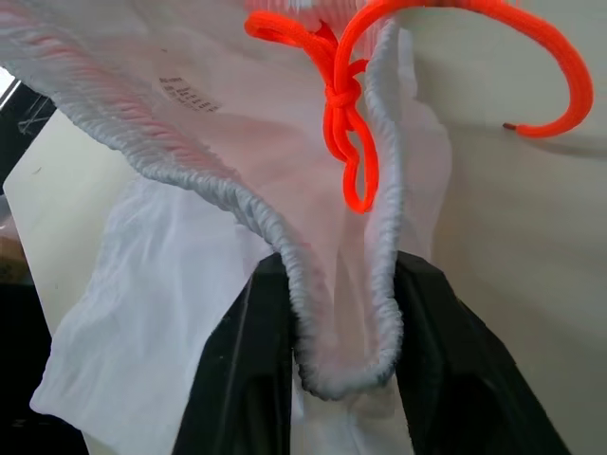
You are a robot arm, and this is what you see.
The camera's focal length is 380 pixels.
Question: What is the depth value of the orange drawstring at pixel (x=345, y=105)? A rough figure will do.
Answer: roughly 11 cm

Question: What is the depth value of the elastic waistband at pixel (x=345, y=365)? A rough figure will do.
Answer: roughly 7 cm

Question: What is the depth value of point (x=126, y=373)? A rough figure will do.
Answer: roughly 22 cm

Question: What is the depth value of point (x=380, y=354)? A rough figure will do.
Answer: roughly 7 cm

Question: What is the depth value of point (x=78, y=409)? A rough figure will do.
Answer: roughly 23 cm

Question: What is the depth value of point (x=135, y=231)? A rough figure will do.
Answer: roughly 27 cm

